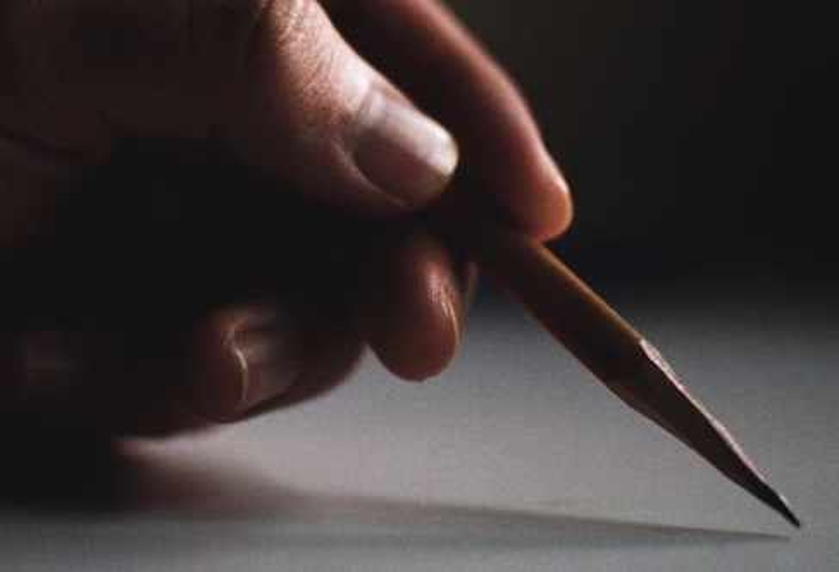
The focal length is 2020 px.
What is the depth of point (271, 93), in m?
0.26
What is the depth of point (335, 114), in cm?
27.0
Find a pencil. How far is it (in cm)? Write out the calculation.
Pixel: (600, 340)
Edge pixels: (441, 205), (800, 522)
Apparent span = sqrt((800 - 441)^2 + (522 - 205)^2) = 479 px
True span ≈ 5.8 cm
Distance from the camera = focal length * true span / apparent span = 2020 * 5.8 / 479 = 24.5 cm
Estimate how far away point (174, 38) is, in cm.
25.7
